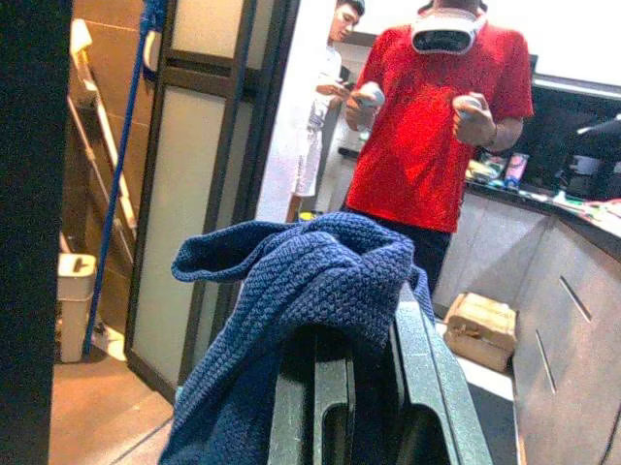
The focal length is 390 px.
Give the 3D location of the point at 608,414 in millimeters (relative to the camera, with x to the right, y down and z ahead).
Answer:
(630, 388, 826)

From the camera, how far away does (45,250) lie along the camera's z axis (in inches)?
14.75

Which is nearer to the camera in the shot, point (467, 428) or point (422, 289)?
point (467, 428)

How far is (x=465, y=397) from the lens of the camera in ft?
0.22

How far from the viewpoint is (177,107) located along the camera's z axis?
103.5 cm

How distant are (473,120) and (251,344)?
946mm

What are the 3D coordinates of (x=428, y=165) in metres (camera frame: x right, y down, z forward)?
(0.313, -0.177, 1.042)

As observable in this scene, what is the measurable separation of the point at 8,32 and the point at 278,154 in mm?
855

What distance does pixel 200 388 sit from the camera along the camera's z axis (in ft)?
0.30

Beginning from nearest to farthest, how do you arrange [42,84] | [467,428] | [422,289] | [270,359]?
[467,428] < [270,359] < [422,289] < [42,84]

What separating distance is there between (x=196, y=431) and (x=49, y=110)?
1.157ft

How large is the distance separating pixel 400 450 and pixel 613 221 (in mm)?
1589

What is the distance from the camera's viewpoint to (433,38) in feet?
3.29

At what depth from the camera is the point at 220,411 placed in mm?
91

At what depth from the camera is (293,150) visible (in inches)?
47.37

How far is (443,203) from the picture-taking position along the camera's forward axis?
1.05 m

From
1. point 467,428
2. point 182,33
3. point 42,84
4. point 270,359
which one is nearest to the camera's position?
point 467,428

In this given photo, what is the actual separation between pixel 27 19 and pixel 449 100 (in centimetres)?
93.8

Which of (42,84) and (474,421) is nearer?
(474,421)

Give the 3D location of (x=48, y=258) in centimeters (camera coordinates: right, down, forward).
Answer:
(-25.8, 2.6, 37.9)

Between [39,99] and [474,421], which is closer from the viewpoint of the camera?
[474,421]

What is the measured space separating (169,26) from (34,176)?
857 millimetres

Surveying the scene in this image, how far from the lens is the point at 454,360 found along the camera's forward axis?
0.07 m
